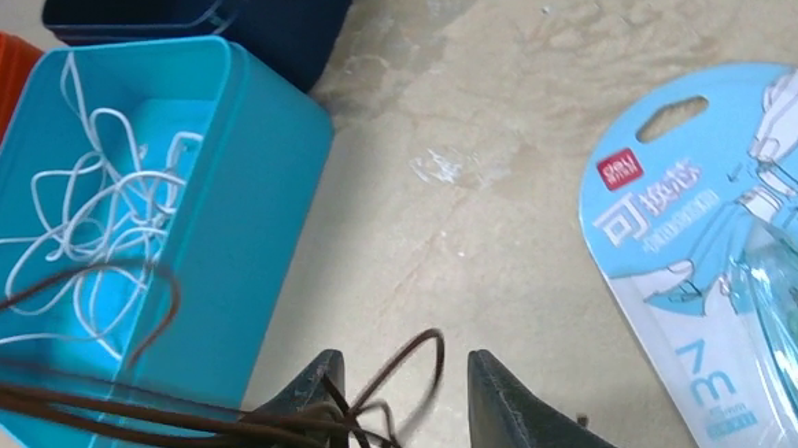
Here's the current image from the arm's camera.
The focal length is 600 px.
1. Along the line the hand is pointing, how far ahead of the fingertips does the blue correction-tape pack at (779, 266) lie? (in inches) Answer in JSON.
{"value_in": 0.7}
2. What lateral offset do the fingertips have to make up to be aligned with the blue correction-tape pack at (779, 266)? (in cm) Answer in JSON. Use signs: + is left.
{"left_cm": -9.3}
